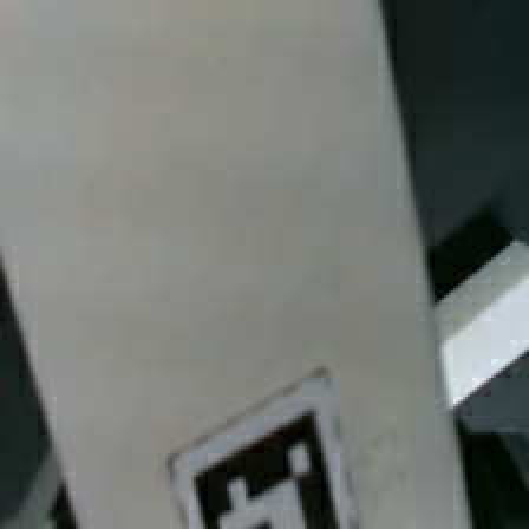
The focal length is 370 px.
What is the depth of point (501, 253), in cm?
21.4
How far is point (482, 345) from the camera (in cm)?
19.5
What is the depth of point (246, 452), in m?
0.057
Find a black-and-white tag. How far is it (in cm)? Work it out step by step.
Pixel: (282, 466)
Edges: (175, 483), (342, 449)
Span in the image = √((342 - 175)² + (483 - 449)²) = 170 px
Real span ≈ 2.6 cm
Distance = focal length × real span / span in the image = 370 × 2.6 / 170 = 5.7 cm
